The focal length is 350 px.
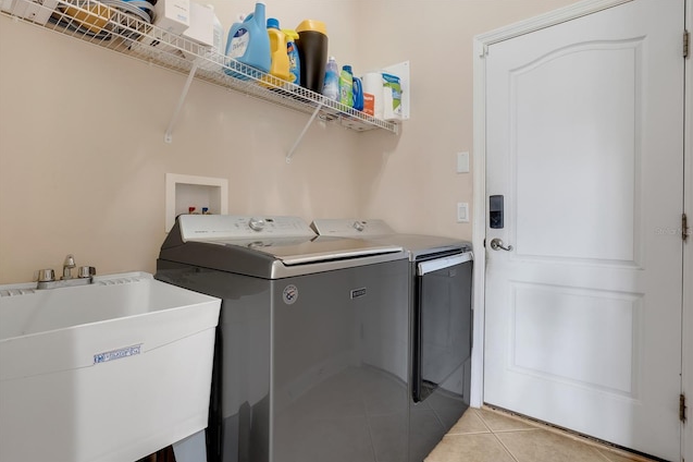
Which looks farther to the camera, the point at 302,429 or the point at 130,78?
the point at 130,78

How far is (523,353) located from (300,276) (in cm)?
154

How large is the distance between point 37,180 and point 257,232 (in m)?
0.75

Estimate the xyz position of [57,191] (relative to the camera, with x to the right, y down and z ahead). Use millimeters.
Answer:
(-993, -136, 1207)

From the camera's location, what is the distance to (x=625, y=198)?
1.65 meters

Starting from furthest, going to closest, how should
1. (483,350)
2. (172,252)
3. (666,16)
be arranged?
(483,350) > (666,16) > (172,252)

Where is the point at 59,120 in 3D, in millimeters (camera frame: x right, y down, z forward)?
(-989, -380, 1211)

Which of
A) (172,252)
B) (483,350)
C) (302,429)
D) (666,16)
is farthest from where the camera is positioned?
(483,350)

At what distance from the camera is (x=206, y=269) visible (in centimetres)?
117

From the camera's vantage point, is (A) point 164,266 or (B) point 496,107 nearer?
(A) point 164,266

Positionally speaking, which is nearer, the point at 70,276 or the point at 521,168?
the point at 70,276

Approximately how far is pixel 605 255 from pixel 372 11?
7.07 ft

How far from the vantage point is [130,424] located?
0.87 m

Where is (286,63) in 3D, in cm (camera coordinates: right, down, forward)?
(-26, -72, 152)

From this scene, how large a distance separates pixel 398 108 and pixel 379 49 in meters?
0.54

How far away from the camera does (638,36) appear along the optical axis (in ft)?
5.29

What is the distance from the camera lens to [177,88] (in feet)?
5.02

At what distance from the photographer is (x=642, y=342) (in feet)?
5.32

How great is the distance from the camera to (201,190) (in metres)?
1.67

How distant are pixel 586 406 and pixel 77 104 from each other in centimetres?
258

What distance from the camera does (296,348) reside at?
102cm

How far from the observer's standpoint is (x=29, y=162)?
45.3 inches

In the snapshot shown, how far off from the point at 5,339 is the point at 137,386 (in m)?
0.30
